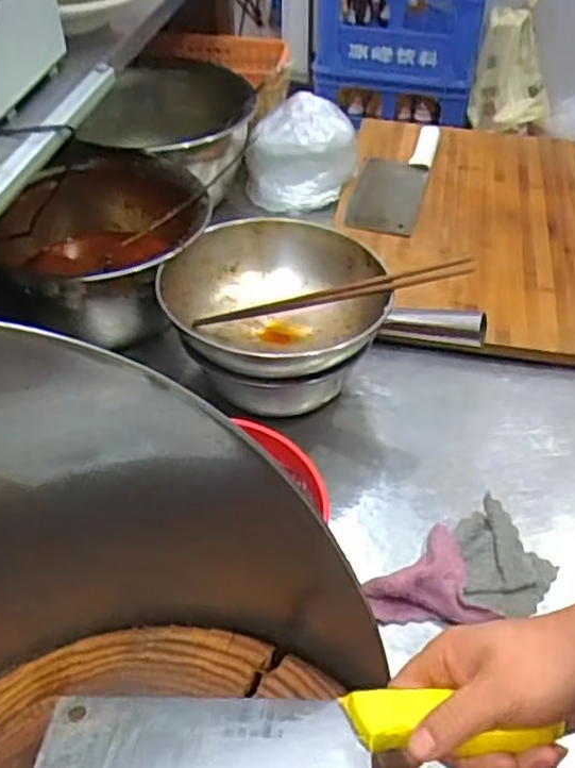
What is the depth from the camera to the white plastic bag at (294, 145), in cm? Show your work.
Opposite edges: (301, 91), (301, 213)
Real span parallel to the image plane ≈ 18.0 cm
Apparent span = 213 - 91 = 122 px
Focal length ≈ 740 px
Distance from the camera = focal length * real span / apparent span = 740 * 18.0 / 122 = 109.2 cm
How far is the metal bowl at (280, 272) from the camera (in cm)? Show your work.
Opposite edges: (157, 298), (392, 298)
Real span parallel to the image plane ≈ 24.9 cm
Apparent span = 392 - 157 = 235 px
Distance from the camera = focal length * real span / apparent span = 740 * 24.9 / 235 = 78.4 cm
